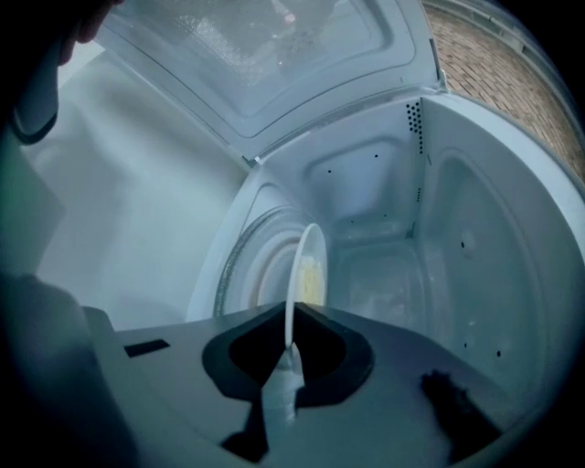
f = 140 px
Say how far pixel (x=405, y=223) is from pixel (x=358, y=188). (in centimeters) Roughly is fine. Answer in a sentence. Measured in 3D, the distance from pixel (x=405, y=223) to pixel (x=358, y=188) is 12 cm.
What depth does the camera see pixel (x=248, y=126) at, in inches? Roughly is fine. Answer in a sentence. Measured from the camera, pixel (x=248, y=126) is 5 in away.
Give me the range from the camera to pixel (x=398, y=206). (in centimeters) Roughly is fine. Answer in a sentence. Pixel (x=398, y=206) is at a depth of 18 cm.
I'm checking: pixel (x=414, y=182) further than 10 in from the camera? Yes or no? no
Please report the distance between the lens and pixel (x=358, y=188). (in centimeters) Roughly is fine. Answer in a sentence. Pixel (x=358, y=188) has a depth from the camera of 17 cm.
